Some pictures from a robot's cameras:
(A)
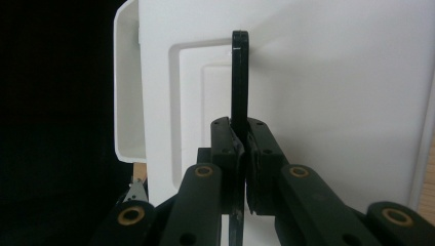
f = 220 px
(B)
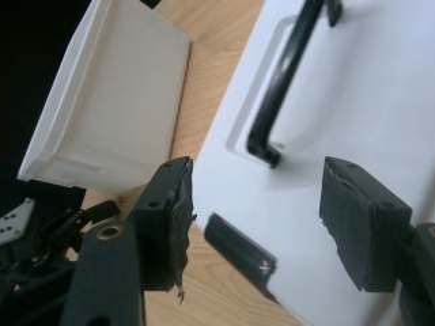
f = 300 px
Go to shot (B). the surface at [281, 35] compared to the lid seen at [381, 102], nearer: the lid seen at [381, 102]
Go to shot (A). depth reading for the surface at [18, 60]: 88.6 centimetres
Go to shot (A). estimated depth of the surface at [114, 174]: 118.2 centimetres
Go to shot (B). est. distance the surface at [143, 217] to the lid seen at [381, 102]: 12.5 centimetres
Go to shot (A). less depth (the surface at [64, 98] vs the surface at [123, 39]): the surface at [123, 39]
